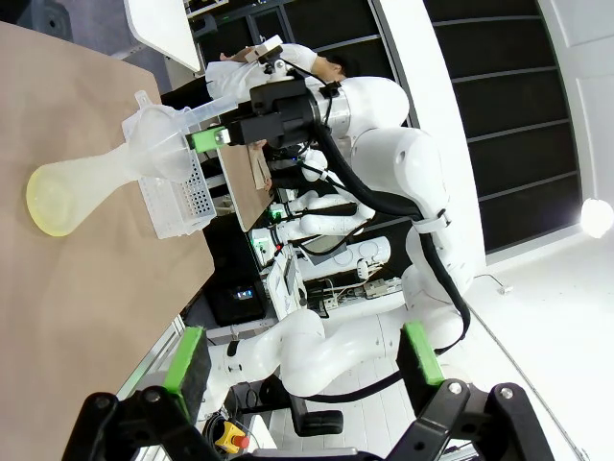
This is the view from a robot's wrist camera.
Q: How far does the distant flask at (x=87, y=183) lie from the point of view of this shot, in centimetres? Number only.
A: 35.9
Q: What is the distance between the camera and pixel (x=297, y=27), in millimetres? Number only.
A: 4493
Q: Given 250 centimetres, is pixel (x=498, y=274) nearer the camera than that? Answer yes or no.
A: No.
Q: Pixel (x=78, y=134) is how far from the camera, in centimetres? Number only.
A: 48.6
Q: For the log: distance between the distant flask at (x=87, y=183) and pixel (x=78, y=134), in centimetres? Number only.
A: 20.9
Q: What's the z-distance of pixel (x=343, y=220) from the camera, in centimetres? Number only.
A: 195.8
